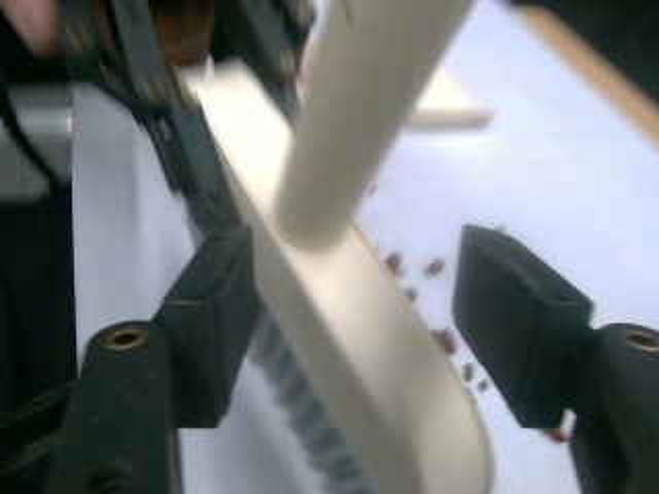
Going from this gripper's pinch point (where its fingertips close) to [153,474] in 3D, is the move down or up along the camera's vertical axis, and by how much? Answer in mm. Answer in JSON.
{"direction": "down", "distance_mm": 17}

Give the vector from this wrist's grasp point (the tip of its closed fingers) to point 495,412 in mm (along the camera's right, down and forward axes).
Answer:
(79, 79, 119)

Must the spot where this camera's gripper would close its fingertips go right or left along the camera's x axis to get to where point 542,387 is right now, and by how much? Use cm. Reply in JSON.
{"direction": "right", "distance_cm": 2.9}

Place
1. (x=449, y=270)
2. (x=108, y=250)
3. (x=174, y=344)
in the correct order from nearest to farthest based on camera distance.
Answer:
1. (x=174, y=344)
2. (x=108, y=250)
3. (x=449, y=270)

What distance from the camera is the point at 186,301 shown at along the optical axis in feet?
0.229

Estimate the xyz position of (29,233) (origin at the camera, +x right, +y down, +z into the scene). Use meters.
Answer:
(-0.198, -0.009, 0.290)

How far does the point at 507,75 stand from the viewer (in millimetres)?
452

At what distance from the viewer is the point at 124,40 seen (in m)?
0.132

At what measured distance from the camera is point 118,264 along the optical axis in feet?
0.789

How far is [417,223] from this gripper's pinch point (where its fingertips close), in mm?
197

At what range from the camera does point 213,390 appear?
2.77 inches

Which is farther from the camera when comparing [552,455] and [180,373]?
[552,455]

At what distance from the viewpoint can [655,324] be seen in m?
0.289

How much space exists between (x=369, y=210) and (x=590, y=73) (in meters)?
0.403

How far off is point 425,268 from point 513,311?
20.3 centimetres

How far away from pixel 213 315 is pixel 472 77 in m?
0.434

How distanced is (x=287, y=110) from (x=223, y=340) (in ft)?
0.327

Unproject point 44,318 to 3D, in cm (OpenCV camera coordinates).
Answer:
(-17.2, 4.3, 26.4)

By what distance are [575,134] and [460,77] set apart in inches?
4.62

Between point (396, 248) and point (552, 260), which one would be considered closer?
point (396, 248)

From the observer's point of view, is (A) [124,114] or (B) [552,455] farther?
(A) [124,114]

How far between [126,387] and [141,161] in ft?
0.860

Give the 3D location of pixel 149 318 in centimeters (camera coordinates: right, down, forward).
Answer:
(-9.2, 3.6, 22.6)

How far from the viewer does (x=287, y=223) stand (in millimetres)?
111

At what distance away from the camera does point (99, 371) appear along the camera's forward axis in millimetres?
59

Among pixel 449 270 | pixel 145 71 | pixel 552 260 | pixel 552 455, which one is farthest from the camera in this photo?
pixel 552 260

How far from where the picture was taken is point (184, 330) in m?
0.070
